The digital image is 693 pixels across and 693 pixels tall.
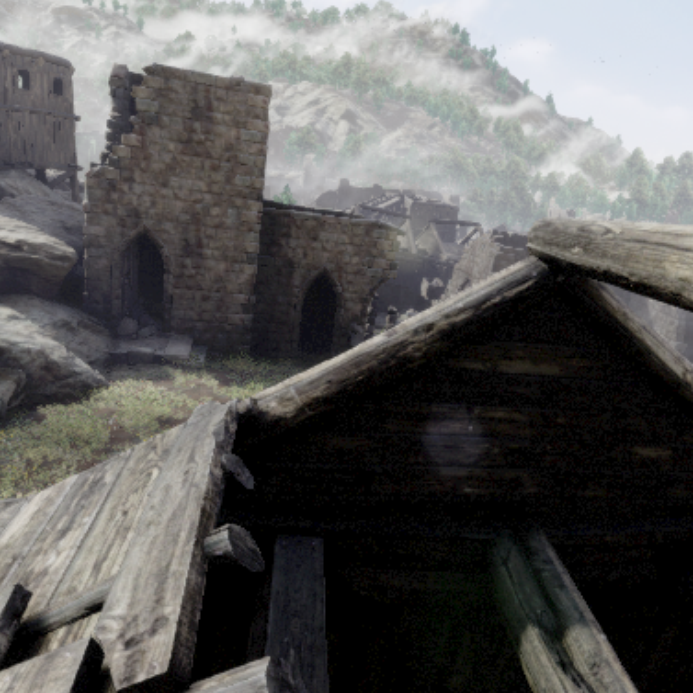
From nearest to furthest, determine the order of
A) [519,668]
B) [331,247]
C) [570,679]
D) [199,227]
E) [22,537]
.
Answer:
[570,679]
[22,537]
[519,668]
[199,227]
[331,247]

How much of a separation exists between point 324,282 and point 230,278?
6.10m

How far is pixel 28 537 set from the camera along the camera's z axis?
4.35 metres

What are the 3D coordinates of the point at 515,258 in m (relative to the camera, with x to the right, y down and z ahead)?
(10.16, -5.33, 33.79)

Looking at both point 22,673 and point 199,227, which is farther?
point 199,227

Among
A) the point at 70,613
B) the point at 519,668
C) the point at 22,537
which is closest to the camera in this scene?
the point at 70,613

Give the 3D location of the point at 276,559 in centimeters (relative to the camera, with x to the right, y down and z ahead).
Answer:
(-50, 162, 470)

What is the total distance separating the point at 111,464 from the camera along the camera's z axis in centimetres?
488

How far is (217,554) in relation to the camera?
306 cm

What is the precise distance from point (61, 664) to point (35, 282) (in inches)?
838

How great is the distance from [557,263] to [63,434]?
13360 millimetres

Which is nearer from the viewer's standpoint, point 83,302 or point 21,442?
point 21,442

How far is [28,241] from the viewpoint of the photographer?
70.0 feet

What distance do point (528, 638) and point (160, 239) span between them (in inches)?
842

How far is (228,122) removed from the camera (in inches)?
869

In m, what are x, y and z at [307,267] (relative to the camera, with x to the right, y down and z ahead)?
(-1.48, -3.42, 25.29)

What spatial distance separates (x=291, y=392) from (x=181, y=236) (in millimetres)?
19653

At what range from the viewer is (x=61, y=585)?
11.5ft

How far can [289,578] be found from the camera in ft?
14.9

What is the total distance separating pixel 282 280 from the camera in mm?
25323

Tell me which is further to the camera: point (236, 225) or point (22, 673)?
point (236, 225)

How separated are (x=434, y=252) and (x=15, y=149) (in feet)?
105

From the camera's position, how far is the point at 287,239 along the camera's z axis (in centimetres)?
2482
